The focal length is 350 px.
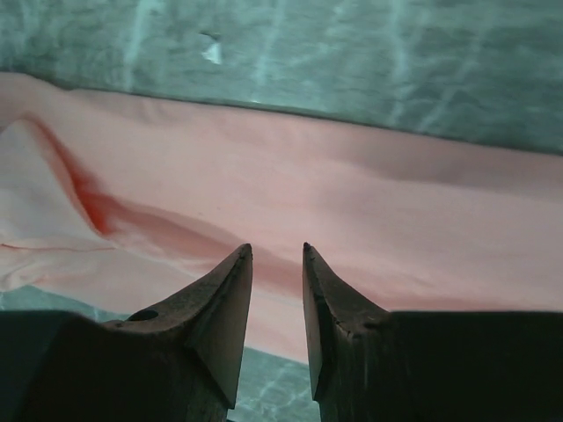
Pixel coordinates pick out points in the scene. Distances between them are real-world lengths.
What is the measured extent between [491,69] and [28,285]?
1.500 ft

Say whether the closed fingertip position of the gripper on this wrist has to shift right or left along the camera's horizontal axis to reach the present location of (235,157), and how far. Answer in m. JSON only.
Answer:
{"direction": "left", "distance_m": 0.026}

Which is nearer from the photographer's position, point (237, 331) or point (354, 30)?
point (237, 331)

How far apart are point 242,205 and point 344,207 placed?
0.218 ft

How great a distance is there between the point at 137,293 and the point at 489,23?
322 millimetres

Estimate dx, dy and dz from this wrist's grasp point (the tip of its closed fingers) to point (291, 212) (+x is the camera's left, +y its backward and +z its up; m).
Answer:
(-0.007, -0.066, 0.017)

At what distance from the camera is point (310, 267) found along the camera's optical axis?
4.55 inches

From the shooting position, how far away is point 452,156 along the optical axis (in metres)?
0.168

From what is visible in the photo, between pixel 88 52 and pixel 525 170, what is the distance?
242 millimetres

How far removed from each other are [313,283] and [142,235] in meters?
0.176

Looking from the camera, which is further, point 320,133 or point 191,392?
point 320,133

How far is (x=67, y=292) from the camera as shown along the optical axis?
1.193 feet

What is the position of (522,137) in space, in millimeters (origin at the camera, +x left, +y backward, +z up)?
(-105, -154, 32)

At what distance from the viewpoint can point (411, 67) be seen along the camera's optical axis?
0.152m

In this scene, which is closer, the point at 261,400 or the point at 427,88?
the point at 427,88

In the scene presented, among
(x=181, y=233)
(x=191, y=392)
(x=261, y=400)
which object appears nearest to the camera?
(x=191, y=392)

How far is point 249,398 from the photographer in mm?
372

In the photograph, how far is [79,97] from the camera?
218mm

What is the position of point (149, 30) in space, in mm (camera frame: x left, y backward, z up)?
(73, -180, 94)

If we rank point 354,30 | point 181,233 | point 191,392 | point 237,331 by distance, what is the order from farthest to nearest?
point 181,233 → point 354,30 → point 237,331 → point 191,392

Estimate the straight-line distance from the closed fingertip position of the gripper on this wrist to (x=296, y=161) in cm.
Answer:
6.6

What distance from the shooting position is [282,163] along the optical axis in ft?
0.653

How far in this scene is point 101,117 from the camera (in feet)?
0.721

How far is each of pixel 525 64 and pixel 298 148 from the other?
10.7cm

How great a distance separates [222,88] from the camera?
0.608ft

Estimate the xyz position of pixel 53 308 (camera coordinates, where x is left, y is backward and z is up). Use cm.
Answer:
(27.3, -39.7, -11.5)

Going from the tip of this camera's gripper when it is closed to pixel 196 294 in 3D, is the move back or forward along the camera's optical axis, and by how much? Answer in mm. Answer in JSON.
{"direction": "back", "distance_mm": 57}
